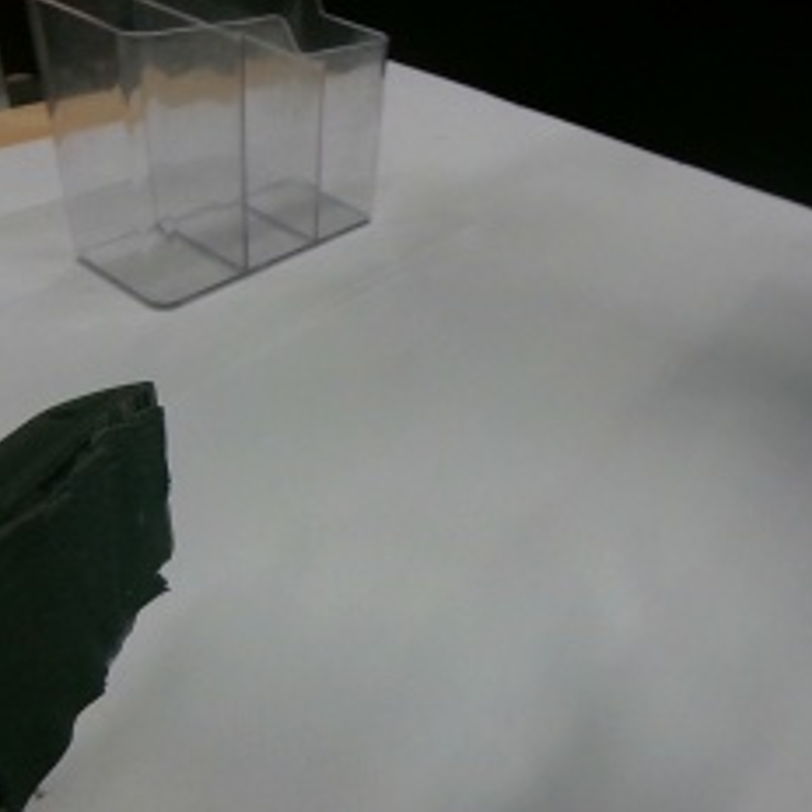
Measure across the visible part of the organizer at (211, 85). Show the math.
True size ≈ 13.1 cm
Opposite edges: (58, 154), (378, 96)
Size in the image = √((378 - 58)² + (154 - 96)²) = 325 px
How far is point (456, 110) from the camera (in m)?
0.522
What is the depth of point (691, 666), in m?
0.201
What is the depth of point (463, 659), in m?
0.194
